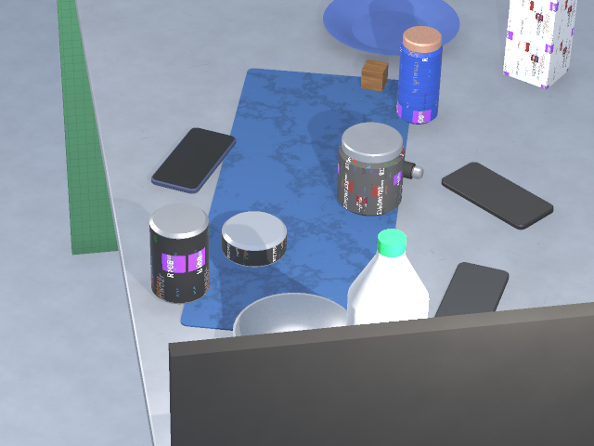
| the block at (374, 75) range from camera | 2.8 meters |
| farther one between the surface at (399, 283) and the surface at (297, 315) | the surface at (297, 315) |
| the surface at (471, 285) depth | 2.4 meters |
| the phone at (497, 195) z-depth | 2.6 meters |
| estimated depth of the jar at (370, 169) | 2.5 meters |
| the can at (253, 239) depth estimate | 2.5 meters |
